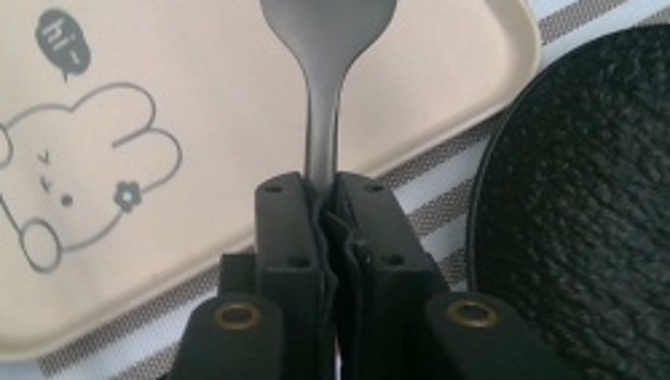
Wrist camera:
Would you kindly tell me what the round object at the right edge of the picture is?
A black plate or dish

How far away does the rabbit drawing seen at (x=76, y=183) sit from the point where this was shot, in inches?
From the lens, the rabbit drawing seen at (x=76, y=183) is about 9 inches away.

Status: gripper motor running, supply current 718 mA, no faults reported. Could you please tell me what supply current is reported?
The reported supply current is 718 mA.

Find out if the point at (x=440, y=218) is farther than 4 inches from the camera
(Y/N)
Y

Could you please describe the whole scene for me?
A black gripper is holding a grey utensil over a cream tray decorated with a cute rabbit drawing. The tray rests on a striped cloth, and a round black dish is partly visible on the right.

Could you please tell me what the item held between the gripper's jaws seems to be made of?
Metal

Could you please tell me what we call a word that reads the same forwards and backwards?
A word that reads the same in both directions is called a palindrome.

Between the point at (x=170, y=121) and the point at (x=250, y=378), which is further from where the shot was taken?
When the point at (x=250, y=378) and the point at (x=170, y=121) are compared by camera distance, the farther is the point at (x=170, y=121).

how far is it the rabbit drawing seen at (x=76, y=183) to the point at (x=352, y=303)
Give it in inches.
The point at (x=352, y=303) lies at a distance from the rabbit drawing seen at (x=76, y=183) of about 7 inches.

